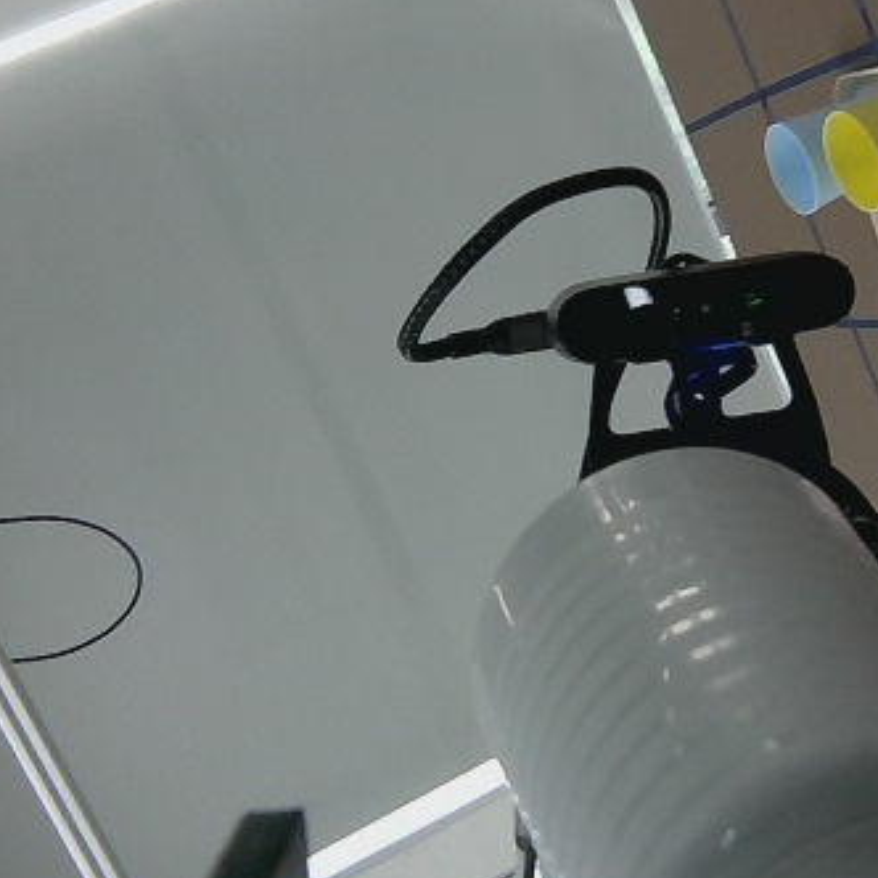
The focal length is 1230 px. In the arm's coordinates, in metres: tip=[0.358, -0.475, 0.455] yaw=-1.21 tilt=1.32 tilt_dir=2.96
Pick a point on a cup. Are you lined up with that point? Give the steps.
Cup: pixel (768, 789)
Spot straight below the gripper: (677, 831)
Error right in the image ≈ 0.002 m
Error up in the image ≈ 0.017 m
Image right, in the arm's axes = (cos(yaw), sin(yaw)) = (cos(-1.21), sin(-1.21)) = (0.353, -0.936)
Image up, in the arm's axes = (-sin(yaw), cos(yaw)) = (0.936, 0.353)
Move = error right * image right + error up * image up = 0.002 * (0.353, -0.936) + 0.017 * (0.936, 0.353) = (0.017, 0.004) m
Target = tip + move = (0.358, -0.475) + (0.017, 0.004) = (0.375, -0.471) m
Length of the move = sqrt(0.017^2 + 0.004^2) = 0.017 m
Lined up (within 0.02 m)? 0.017 < 0.02, so yes
